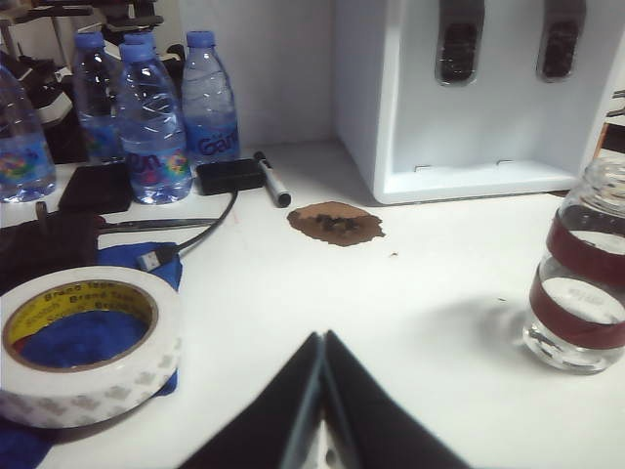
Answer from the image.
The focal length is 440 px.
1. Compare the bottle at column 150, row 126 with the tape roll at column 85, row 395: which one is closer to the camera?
tape roll
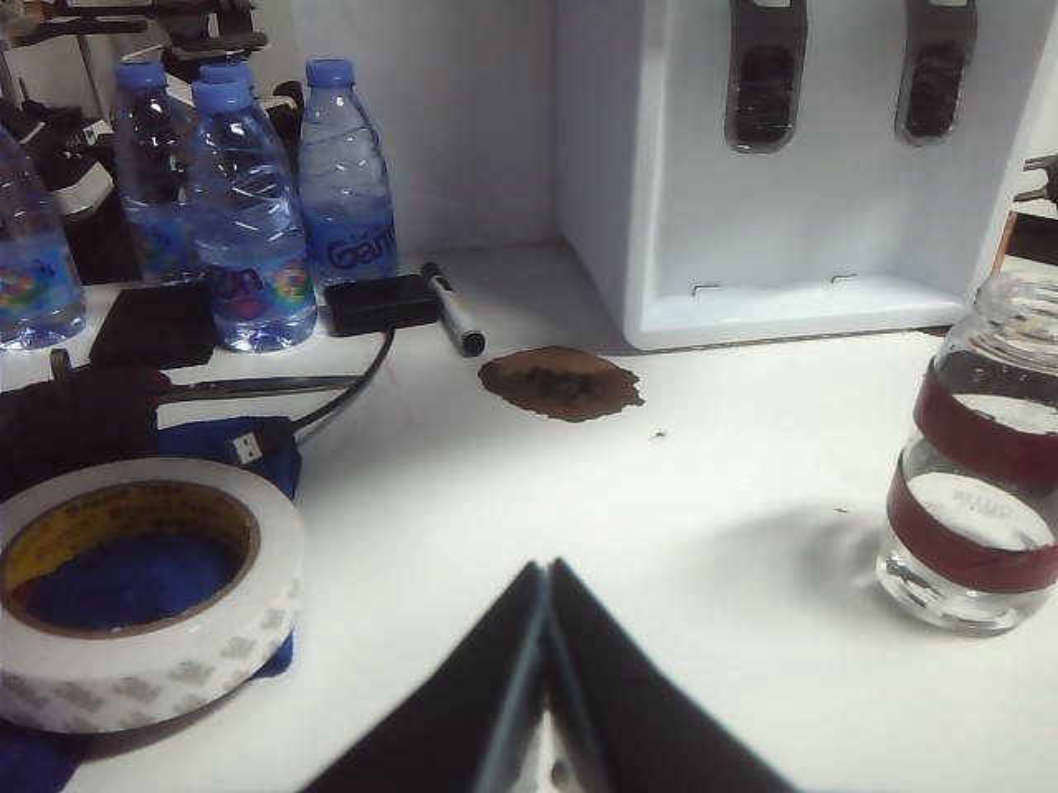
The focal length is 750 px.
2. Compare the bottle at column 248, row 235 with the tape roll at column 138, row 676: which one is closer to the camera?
tape roll
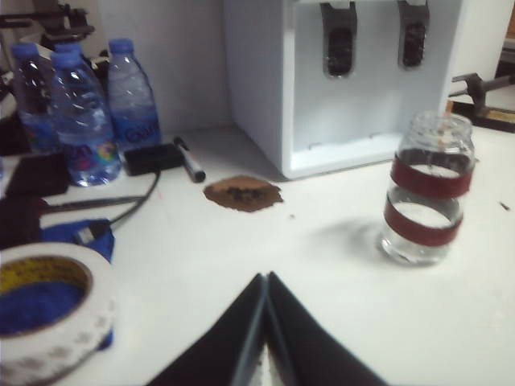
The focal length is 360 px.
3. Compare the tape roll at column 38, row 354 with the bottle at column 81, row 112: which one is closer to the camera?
tape roll
